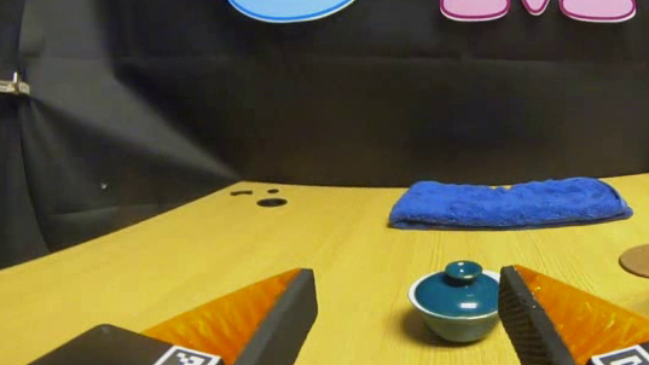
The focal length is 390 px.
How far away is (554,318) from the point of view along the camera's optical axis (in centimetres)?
10.1

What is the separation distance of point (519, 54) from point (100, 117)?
85.4 centimetres

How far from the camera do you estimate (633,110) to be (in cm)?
55.0

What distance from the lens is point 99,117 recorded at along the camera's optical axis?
28.99 inches

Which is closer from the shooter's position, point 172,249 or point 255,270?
point 255,270

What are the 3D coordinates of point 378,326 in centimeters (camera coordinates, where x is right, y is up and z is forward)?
(3.9, -14.4, 31.4)

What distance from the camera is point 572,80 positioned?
56.2cm

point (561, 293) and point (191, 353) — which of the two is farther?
point (561, 293)

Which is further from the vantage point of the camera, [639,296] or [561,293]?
[639,296]

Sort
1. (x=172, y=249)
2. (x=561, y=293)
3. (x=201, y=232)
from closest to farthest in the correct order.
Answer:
(x=561, y=293) → (x=172, y=249) → (x=201, y=232)

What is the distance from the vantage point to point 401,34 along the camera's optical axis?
60.8 centimetres

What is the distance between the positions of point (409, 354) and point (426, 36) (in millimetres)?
558

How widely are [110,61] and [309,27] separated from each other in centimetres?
46.1

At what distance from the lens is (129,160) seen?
798 millimetres

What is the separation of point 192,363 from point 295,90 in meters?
0.67

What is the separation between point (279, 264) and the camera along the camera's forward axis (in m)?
0.46

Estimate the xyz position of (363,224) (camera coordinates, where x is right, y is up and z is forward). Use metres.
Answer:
(0.057, -0.074, 0.594)

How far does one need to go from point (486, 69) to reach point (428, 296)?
50.1 cm

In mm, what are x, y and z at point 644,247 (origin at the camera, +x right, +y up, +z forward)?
(356, -113, 335)

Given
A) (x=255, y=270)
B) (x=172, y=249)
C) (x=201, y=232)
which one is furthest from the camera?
(x=201, y=232)

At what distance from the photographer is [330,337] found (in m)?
0.30

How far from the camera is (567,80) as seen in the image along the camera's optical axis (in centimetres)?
56.5

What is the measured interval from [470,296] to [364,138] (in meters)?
0.51
